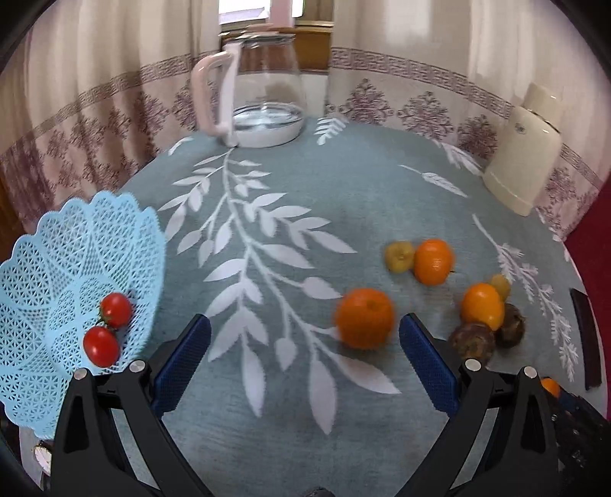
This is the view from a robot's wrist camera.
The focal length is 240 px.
closer to camera (the orange near <365, 318> vs the counter near <290, 268>): the orange
closer to camera (the spot at pixel <179, 223> vs the spot at pixel <408, 348>): the spot at pixel <408, 348>
closer to camera (the spot at pixel <439, 427> vs the spot at pixel <198, 66>): the spot at pixel <439, 427>
closer to camera (the spot at pixel <298, 405> vs the spot at pixel <291, 133>): the spot at pixel <298, 405>
the spot at pixel <175, 421> z distance from camera: 9.9 cm
3D dist the counter near <290, 268> to the orange near <365, 318>: 7.8 cm
spatial distance the spot at pixel <175, 421> to the spot at pixel <198, 66>: 36.9 cm
